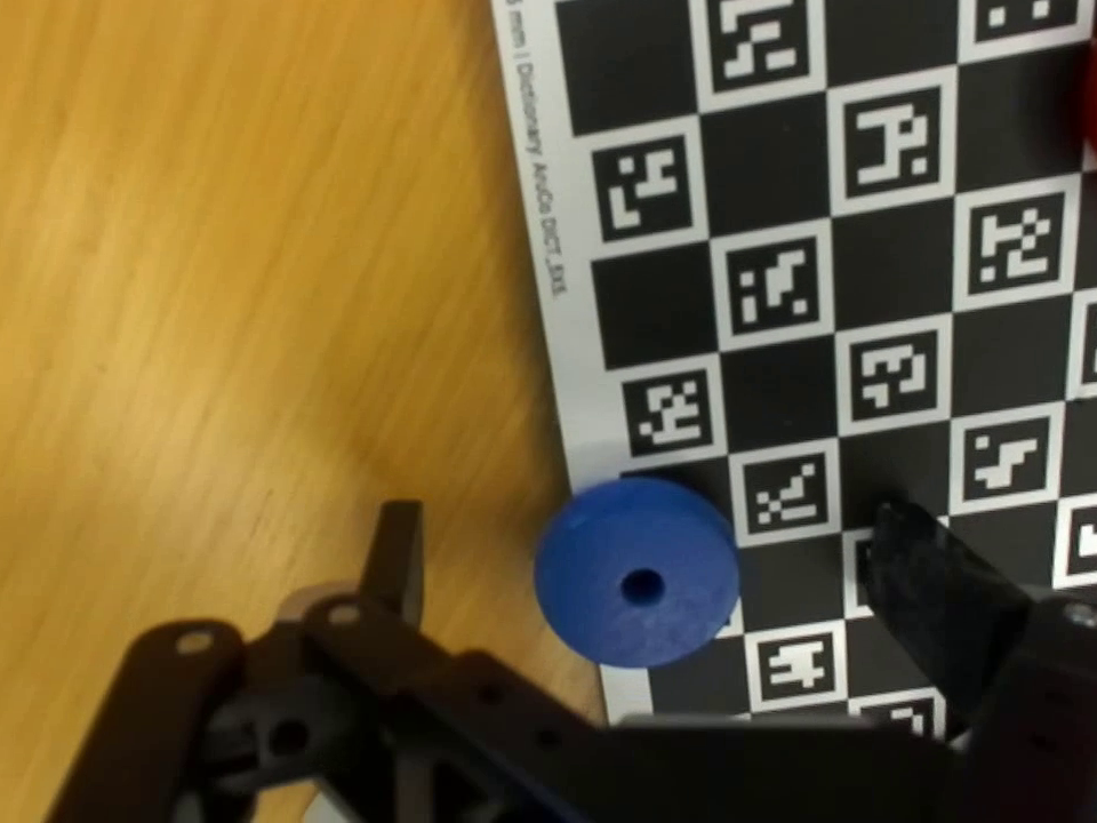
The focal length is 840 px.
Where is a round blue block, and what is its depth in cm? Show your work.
Pixel: (638, 578)
Opposite edges: (535, 573), (738, 573)
Size in pixels = 738 - 535 = 203 px
True size ~ 3.7 cm
Depth = focal length * true size / size in pixels = 840 * 3.7 / 203 = 15.3 cm
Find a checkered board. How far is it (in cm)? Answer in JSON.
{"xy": [877, 310], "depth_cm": 14.4}
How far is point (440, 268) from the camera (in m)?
0.146
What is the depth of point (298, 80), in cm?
13.5
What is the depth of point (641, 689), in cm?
17.4
